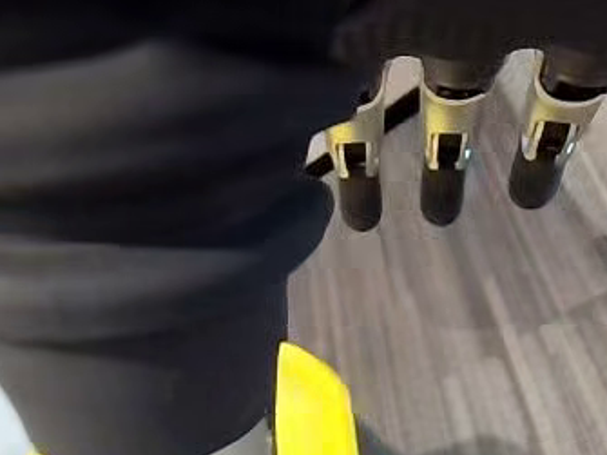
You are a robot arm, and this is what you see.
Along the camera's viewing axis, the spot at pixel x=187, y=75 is 0.05 m out.
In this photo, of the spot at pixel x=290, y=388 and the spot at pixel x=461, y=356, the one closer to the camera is the spot at pixel x=290, y=388.
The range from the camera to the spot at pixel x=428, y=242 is 0.94 m.
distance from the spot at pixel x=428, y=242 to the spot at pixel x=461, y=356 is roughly 0.25 m
